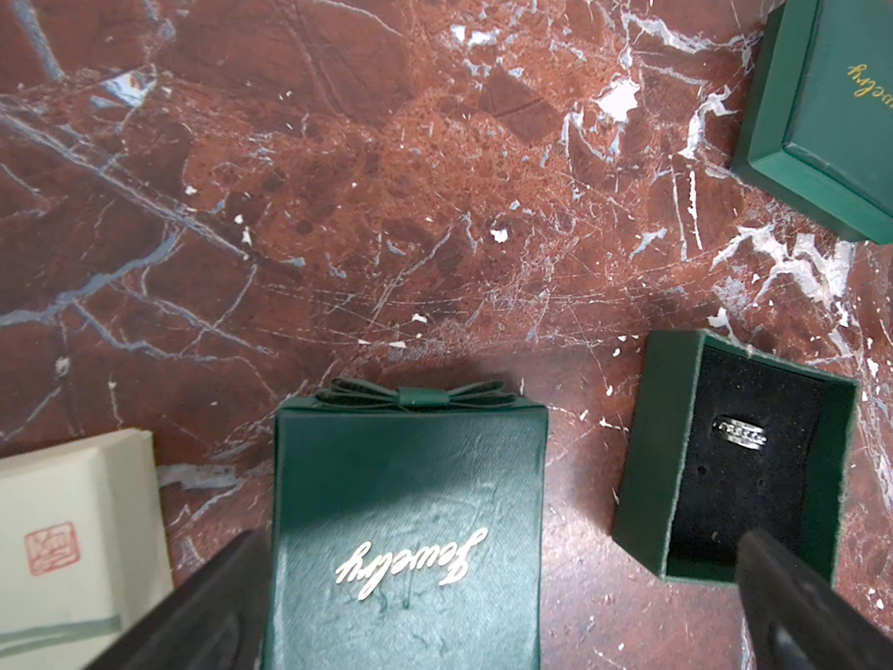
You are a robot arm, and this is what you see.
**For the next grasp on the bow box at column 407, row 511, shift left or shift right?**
Left.

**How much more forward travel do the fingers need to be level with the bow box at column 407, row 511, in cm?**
Approx. 3.5 cm.

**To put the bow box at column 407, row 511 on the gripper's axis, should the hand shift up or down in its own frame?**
Down.

